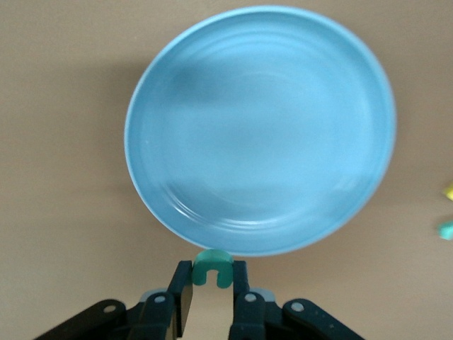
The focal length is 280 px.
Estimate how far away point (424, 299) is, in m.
0.343
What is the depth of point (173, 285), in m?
0.132
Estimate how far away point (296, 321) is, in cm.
10.1
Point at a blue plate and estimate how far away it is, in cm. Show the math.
Location: (260, 122)
Edges: (125, 131), (395, 131)
Apparent span = 395 - 125 = 270 px
True span ≈ 19.4 cm
Depth = focal length · true span / apparent span = 280 · 19.4 / 270 = 20.1 cm
